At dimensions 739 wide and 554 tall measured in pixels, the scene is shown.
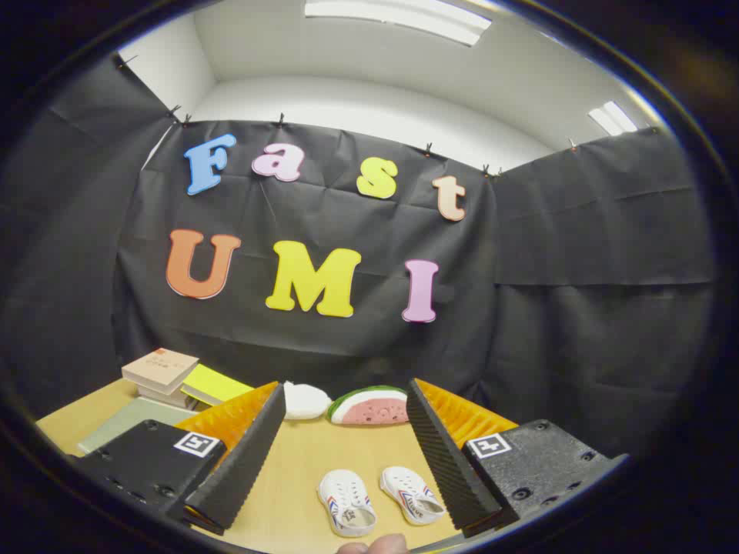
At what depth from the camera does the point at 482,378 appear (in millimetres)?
1129

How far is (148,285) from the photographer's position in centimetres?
73.4

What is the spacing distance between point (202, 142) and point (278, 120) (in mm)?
429

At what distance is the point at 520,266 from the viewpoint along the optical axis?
1086mm

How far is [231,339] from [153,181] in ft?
3.273

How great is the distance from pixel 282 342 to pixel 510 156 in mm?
1901

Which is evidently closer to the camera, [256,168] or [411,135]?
[256,168]

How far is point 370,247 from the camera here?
40.75 inches

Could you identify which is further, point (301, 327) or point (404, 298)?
point (404, 298)

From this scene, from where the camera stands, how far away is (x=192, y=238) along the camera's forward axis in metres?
0.824

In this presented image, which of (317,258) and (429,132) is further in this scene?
(429,132)

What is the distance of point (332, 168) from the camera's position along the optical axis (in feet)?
3.368

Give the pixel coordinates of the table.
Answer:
(305, 469)

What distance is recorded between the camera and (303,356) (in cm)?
89.3

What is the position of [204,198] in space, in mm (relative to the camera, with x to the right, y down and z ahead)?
(-710, -401, 853)

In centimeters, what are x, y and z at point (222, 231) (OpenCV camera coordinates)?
(-59.1, -21.6, 86.7)

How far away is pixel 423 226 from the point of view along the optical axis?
1122mm

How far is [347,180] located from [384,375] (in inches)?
39.23
